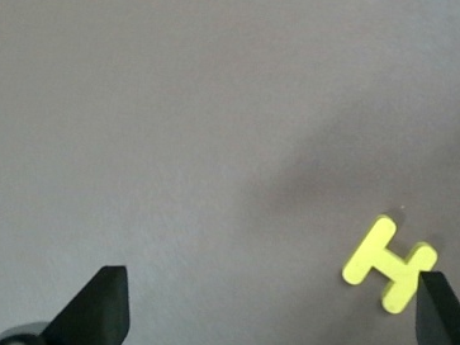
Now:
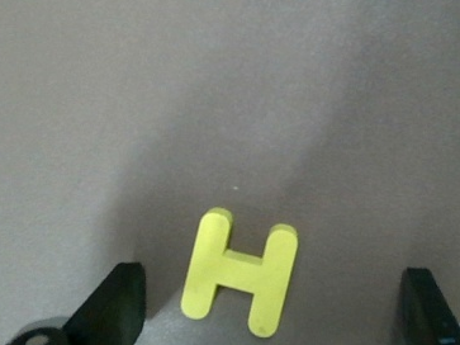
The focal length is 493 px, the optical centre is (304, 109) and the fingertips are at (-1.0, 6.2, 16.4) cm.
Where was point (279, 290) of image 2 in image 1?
[412, 285]
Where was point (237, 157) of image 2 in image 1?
[405, 184]
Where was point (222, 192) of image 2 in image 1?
[392, 205]
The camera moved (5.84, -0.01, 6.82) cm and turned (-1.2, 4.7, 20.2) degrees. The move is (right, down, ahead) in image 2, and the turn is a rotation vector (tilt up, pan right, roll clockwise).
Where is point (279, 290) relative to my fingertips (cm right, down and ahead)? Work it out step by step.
Same point in image 1: (412, 285)
Lens distortion: small
With the camera's turn undone = (412, 285) rotated by (1.2, -4.7, -20.2) degrees = (421, 231)
Parallax in x = 421 - 279 = 142 px
Pixels from centre = 421 - 304 = 117 px
Depth = (focal length * move right - pixels from centre * move ahead) / parallax = (493 * 5.84 - 117 * 6.82) / 142 = (2879.12 - 797.94) / 142 = 2081.18 / 142 = 14.7 cm
Right of the camera = (x - centre x) * depth / focal length = (279 - 304) * 14.7 / 493 = -0.7 cm
Down from the camera = (y - centre y) * depth / focal length = (290 - 109) * 14.7 / 493 = 5.4 cm
Offset = (right, down, depth) - fingertips = (-0.7, 5.4, 14.7) - (-1.0, 6.2, 16.4) = (0.3, -0.8, -1.7) cm
Between the fingers? yes
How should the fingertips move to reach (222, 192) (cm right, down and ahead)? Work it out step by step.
Same point in image 1: (392, 205)
Lens distortion: small
With the camera's turn undone = (392, 205) rotated by (1.2, -4.7, -20.2) degrees = (377, 165)
Parallax in x = 377 - 222 = 155 px
Pixels from centre = 377 - 304 = 73 px
Depth = (focal length * move right - pixels from centre * move ahead) / parallax = (493 * 5.84 - 73 * 6.82) / 155 = (2879.12 - 497.86) / 155 = 2381.26 / 155 = 15.4 cm
Right of the camera = (x - centre x) * depth / focal length = (222 - 304) * 15.4 / 493 = -2.6 cm
Down from the camera = (y - centre y) * depth / focal length = (192 - 109) * 15.4 / 493 = 2.6 cm
Offset = (right, down, depth) - fingertips = (-2.6, 2.6, 15.4) - (-1.0, 6.2, 16.4) = (-1.6, -3.6, -1.0) cm
Between the fingers? no
